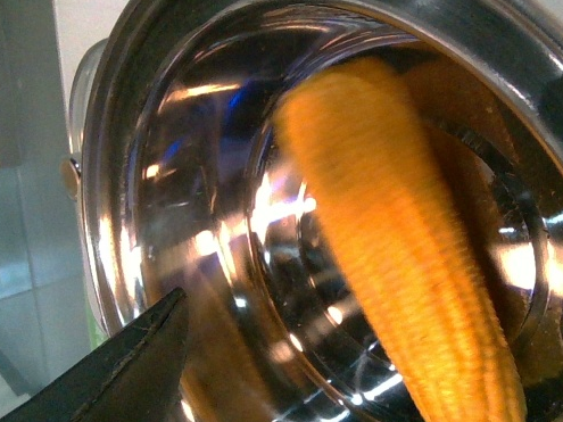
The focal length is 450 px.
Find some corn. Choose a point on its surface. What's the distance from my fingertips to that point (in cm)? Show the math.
Where the fingertips would meet: pixel (373, 307), depth ≈ 10.0 cm
Corn: pixel (406, 270), depth ≈ 15.5 cm
Ahead = object depth - fingertip depth = 15.5 - 10.0 = 5.5 cm
Right of the fingertips ≈ 1.5 cm
Down from the fingertips ≈ 0.0 cm
Distance = √(ahead² + right² + down²) = √(5.5² + 1.5² + 0.0²) = 5.7 cm
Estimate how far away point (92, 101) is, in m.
0.175
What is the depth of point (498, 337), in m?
0.155
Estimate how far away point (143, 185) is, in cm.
20.3
